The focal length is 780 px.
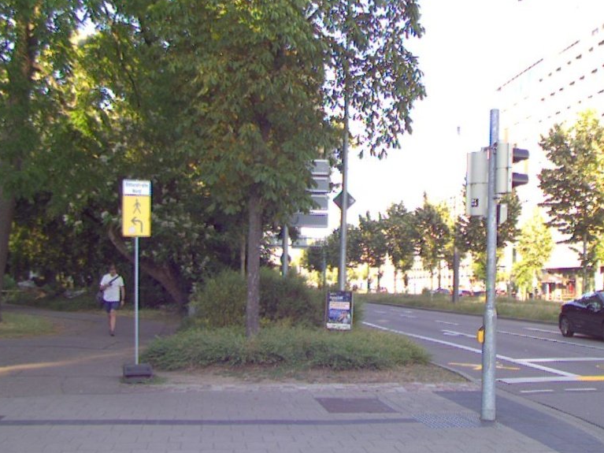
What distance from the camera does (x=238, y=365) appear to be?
12490 millimetres

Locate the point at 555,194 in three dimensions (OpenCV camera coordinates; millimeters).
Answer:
(9612, -1174, 29359)

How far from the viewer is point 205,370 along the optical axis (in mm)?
12405

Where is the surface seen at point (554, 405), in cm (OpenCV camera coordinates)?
(324, 220, 974)

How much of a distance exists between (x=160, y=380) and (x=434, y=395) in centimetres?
408

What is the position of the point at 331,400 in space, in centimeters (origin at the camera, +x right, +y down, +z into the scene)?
(39, 218, 1006)

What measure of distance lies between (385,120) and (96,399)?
28.6 feet

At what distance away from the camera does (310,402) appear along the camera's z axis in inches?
385

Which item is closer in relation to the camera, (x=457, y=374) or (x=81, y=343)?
(x=457, y=374)

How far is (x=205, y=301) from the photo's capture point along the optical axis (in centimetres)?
1693

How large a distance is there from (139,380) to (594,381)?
7.00m

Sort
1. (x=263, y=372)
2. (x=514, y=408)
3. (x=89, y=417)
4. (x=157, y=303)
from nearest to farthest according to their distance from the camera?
(x=89, y=417) → (x=514, y=408) → (x=263, y=372) → (x=157, y=303)

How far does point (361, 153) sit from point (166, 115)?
8.49 metres

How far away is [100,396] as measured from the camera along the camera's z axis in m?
9.81

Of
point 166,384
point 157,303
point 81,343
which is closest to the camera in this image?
point 166,384

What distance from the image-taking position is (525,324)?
27.1 meters

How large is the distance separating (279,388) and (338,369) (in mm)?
1596

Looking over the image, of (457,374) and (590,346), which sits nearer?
(457,374)

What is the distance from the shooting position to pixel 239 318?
1672 cm

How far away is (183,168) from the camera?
14964 millimetres

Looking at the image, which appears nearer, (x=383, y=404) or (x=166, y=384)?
(x=383, y=404)

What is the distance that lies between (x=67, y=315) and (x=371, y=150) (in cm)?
1882

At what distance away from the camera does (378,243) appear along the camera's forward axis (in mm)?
58269
